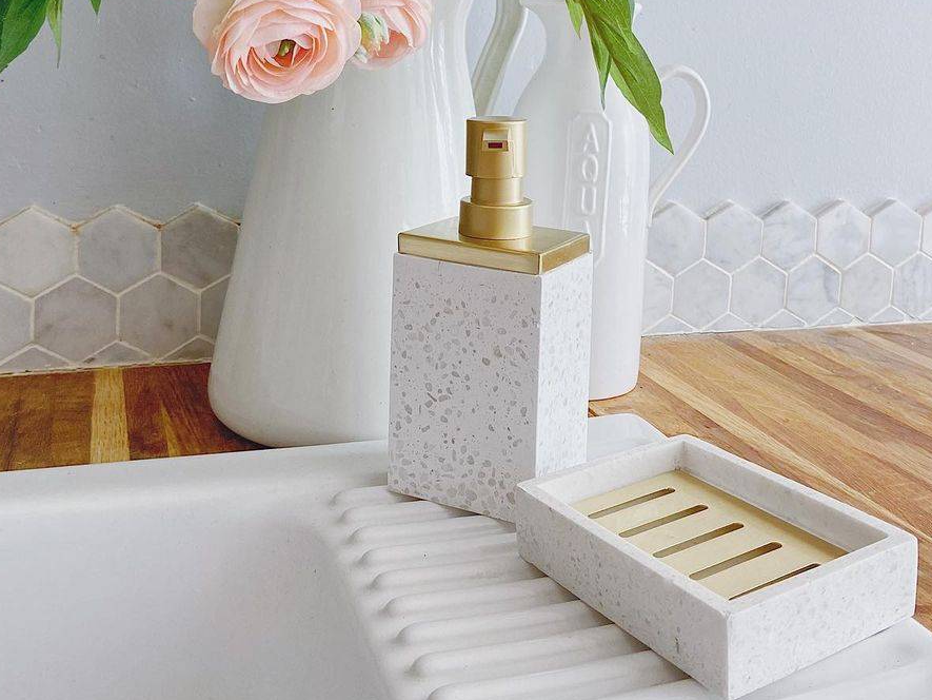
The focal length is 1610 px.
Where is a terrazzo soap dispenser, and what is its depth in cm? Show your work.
Location: (489, 339)
Edges: (475, 510), (506, 120)
Span in the image = √((506 - 475)² + (510 - 120)²) = 391 px
Physical span ≈ 17.5 cm
Distance = focal length × physical span / span in the image = 1610 × 17.5 / 391 = 72.1 cm
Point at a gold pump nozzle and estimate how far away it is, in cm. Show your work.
Location: (496, 212)
Edges: (484, 118), (503, 269)
Span in the image = √((503 - 484)² + (269 - 118)²) = 152 px
Physical span ≈ 6.8 cm
Distance = focal length × physical span / span in the image = 1610 × 6.8 / 152 = 72.0 cm
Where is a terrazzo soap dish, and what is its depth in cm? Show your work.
Location: (717, 559)
Edges: (516, 511), (911, 610)
Span in the image = √((911 - 516)² + (610 - 511)²) = 407 px
Physical span ≈ 16.4 cm
Distance = focal length × physical span / span in the image = 1610 × 16.4 / 407 = 64.9 cm
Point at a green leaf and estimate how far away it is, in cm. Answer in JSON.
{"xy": [621, 44], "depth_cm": 80.6}
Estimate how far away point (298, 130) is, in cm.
86.1
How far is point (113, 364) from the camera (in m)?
1.047
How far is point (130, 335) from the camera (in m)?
1.047
